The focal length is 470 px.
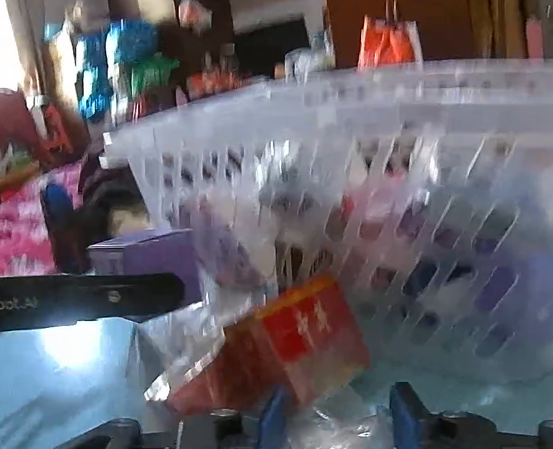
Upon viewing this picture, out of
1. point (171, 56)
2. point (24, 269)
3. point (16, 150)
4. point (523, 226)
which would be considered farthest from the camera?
point (171, 56)

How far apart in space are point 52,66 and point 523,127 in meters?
3.951

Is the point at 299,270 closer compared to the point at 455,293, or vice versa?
the point at 455,293

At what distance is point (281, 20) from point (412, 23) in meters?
1.083

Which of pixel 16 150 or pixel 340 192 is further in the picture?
pixel 16 150

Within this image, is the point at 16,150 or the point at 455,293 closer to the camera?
the point at 455,293

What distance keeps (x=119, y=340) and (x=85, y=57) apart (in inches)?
132.45

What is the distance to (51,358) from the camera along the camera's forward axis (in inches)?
11.53

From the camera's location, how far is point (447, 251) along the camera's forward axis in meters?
0.175

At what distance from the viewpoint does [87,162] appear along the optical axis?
4.763 feet

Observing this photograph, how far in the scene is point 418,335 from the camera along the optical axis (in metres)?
0.202

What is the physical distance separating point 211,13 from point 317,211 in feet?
10.959

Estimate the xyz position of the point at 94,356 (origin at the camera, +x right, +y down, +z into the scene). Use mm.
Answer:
(-123, 83, 285)

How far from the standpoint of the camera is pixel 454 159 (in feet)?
0.511

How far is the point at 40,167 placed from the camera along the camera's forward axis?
2819 millimetres

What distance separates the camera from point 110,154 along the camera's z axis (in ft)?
0.897

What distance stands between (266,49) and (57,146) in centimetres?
169.2

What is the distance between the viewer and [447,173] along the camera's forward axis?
160 mm

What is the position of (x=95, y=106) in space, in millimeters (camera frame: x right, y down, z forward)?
(-1323, -879, 3155)

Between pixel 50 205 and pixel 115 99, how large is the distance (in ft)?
7.552

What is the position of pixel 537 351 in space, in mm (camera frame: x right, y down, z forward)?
(115, 55, 177)

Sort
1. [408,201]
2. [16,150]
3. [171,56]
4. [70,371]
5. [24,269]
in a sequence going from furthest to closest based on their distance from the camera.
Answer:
[171,56], [16,150], [24,269], [70,371], [408,201]

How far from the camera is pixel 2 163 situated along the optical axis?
2.612 meters
